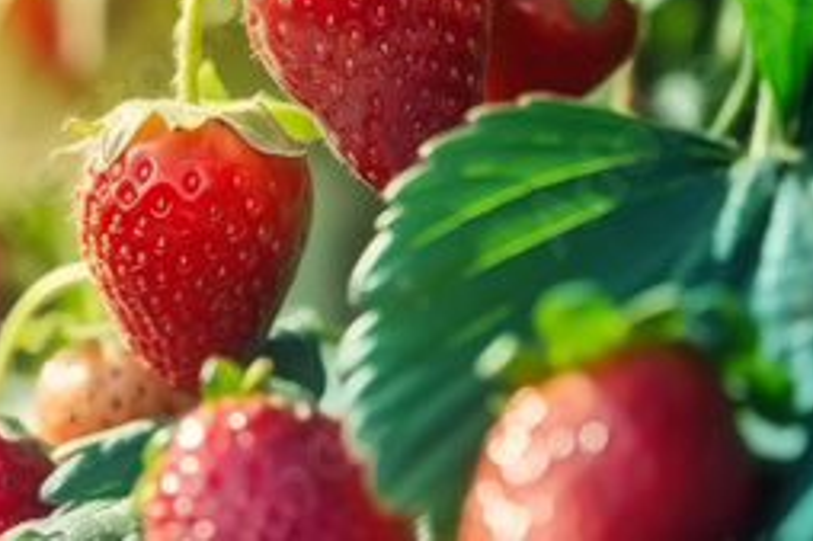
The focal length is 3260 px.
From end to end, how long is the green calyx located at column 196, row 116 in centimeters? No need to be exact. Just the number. 3
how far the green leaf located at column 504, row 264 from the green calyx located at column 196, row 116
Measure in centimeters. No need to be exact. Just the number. 6
